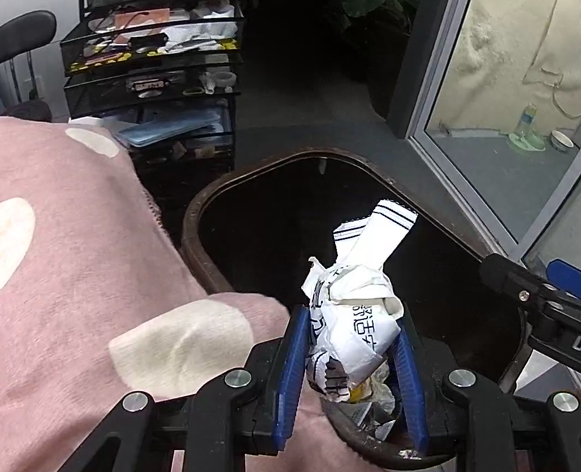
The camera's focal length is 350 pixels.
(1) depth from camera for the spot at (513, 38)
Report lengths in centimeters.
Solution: 120.3 centimeters.
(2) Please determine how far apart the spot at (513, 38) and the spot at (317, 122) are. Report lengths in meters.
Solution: 1.091 meters.
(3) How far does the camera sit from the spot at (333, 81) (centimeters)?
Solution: 207.4 centimeters.
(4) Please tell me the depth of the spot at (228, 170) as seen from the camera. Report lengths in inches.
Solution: 28.0 inches.
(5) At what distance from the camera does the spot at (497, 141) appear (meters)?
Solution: 1.638 meters.
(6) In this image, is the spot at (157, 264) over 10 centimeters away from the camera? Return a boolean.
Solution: True
